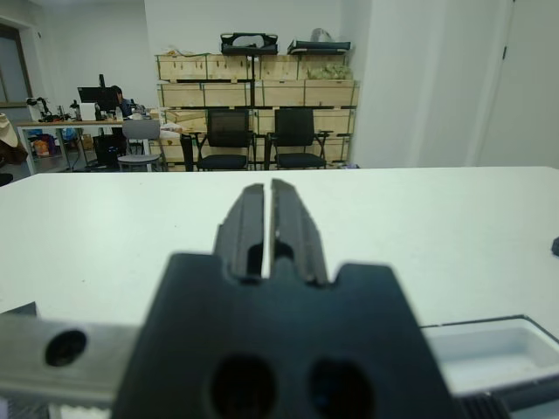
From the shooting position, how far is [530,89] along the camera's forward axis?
4.777ft

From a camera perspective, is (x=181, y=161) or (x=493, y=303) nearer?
(x=493, y=303)

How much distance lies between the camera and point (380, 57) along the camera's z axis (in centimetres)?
205.2

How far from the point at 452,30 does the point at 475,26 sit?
138 millimetres

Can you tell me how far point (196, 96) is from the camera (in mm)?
2559

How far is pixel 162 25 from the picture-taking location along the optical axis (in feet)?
8.749

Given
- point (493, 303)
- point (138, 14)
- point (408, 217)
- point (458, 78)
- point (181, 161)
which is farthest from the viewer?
point (138, 14)

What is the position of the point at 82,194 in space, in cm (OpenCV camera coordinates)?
(-36.1, -3.3, 51.1)

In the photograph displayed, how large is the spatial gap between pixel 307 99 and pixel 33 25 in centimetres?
424.7

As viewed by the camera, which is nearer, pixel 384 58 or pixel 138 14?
pixel 384 58

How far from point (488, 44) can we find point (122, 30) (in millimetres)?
4225

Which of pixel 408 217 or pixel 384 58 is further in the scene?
pixel 384 58

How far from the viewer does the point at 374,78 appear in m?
2.114

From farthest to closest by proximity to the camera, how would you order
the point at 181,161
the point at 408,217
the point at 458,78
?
the point at 181,161 → the point at 458,78 → the point at 408,217

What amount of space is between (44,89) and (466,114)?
5300mm

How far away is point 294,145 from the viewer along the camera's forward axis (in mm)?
2308

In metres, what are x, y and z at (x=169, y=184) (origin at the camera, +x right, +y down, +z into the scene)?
(-0.208, -0.057, 0.564)

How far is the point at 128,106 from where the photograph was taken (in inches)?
113.26

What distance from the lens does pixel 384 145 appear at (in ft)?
7.330

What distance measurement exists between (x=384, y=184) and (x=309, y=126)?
185.7 cm

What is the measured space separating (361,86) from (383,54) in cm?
27.6

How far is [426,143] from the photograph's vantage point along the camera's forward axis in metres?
2.094

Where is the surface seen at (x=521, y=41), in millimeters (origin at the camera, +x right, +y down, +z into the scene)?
(1570, -1034, 1485)
